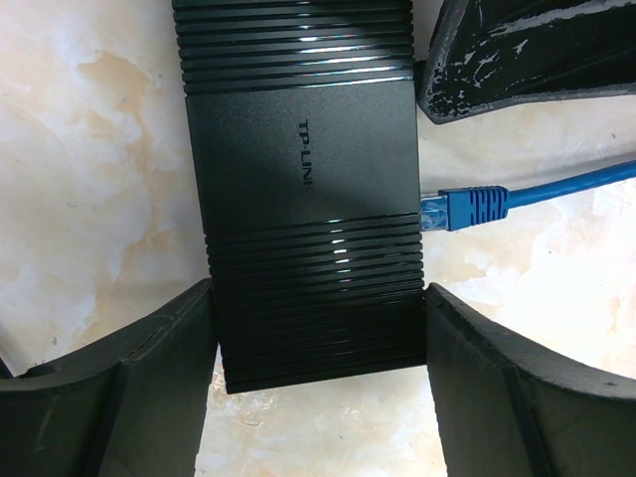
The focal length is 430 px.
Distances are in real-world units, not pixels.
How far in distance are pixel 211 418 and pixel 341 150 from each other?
0.112m

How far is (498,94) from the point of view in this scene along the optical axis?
0.123 m

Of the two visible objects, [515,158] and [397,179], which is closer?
[397,179]

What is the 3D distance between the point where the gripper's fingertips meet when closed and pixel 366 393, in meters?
0.050

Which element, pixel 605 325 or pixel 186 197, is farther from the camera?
pixel 605 325

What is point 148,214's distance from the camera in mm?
145

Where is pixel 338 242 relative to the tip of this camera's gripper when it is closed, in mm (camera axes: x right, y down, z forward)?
(6, -18, -21)

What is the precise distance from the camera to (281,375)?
13.2cm

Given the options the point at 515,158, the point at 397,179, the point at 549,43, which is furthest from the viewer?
the point at 515,158

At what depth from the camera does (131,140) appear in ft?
0.459

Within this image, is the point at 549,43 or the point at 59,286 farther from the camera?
the point at 59,286

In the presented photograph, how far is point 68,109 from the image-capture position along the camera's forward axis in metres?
0.136

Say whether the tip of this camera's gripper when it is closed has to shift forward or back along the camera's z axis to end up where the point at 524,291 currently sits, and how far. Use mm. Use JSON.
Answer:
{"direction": "forward", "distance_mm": 20}

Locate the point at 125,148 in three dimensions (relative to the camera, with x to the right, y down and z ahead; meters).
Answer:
(-0.063, -0.029, 0.140)

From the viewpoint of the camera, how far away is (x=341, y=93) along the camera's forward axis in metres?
0.120

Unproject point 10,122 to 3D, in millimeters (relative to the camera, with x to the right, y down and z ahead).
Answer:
(-97, -36, 134)

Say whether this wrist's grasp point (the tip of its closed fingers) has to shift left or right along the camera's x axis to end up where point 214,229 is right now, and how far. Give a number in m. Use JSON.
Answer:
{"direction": "left", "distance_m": 0.030}

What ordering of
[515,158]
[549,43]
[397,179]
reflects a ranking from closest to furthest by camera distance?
[549,43] → [397,179] → [515,158]

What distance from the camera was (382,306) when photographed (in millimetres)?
133

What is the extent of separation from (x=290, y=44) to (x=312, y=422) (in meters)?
0.136

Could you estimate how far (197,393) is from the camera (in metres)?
0.120

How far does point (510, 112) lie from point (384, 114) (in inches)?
2.41

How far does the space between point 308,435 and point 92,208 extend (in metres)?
0.117

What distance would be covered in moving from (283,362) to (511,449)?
0.235 feet

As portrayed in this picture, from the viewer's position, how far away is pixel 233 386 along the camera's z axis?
0.429 ft

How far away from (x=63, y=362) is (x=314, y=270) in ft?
0.224

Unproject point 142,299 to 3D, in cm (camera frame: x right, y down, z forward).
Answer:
(-6.2, 2.1, 15.0)
